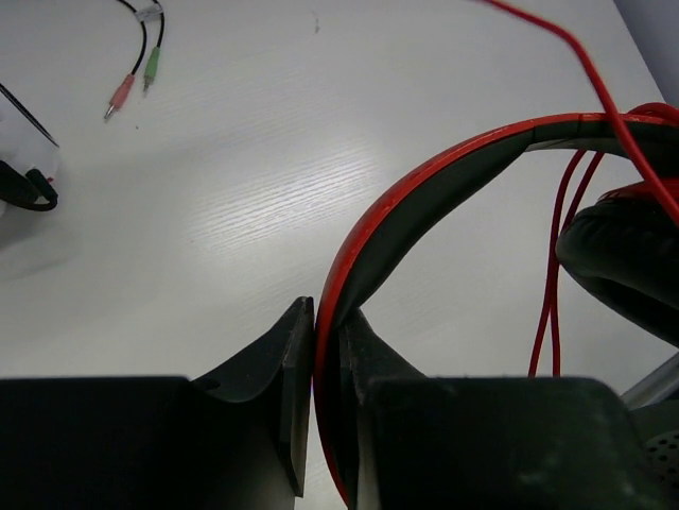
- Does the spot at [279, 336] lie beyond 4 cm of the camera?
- yes
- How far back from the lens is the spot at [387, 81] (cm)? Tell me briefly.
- Looks like 45.2 cm.
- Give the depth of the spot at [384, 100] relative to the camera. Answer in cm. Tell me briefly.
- About 44.7 cm.
